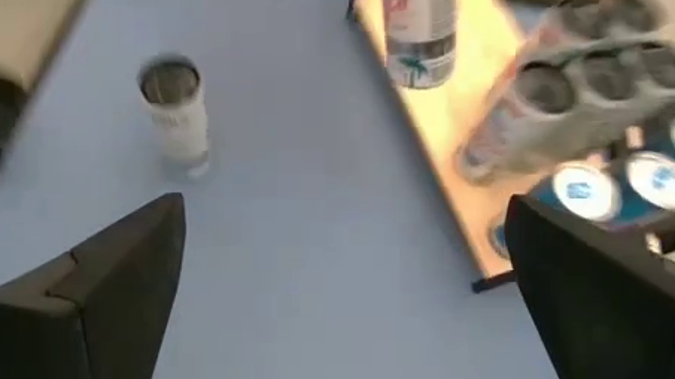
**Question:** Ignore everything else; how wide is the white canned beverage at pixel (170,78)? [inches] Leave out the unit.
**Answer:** 1.9

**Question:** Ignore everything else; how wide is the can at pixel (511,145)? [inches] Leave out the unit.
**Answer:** 2.8

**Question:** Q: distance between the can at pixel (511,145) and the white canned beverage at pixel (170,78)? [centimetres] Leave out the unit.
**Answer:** 31.6

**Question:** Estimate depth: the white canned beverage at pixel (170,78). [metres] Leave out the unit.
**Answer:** 0.430

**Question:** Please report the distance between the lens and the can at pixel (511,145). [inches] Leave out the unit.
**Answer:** 17.6

